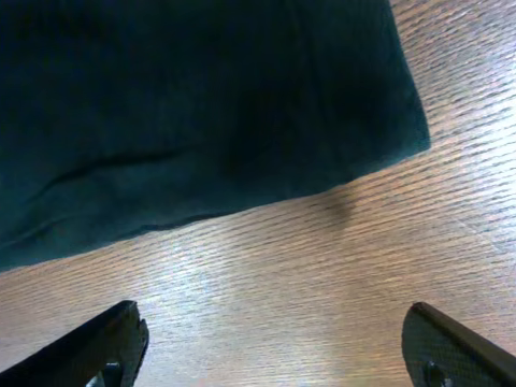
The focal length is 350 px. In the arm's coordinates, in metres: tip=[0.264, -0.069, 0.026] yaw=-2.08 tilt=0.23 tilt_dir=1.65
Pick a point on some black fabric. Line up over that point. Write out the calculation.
Black fabric: at (141, 116)
Going straight down, the gripper lands at: (293, 234)
Error right in the image: about -0.050 m
Error up in the image: about 0.042 m
Image right, in the arm's axes = (cos(yaw), sin(yaw)) = (cos(-2.08), sin(-2.08)) = (-0.487, -0.873)
Image up, in the arm's axes = (-sin(yaw), cos(yaw)) = (0.873, -0.487)
Move = error right * image right + error up * image up = -0.050 * (-0.487, -0.873) + 0.042 * (0.873, -0.487) = (0.061, 0.023) m
Goal = tip + move = (0.264, -0.069) + (0.061, 0.023) = (0.325, -0.046) m
Length of the move = sqrt(0.061^2 + 0.023^2) = 0.065 m
Lined up before moving (within 0.02 m)? 0.065 >= 0.02, so no
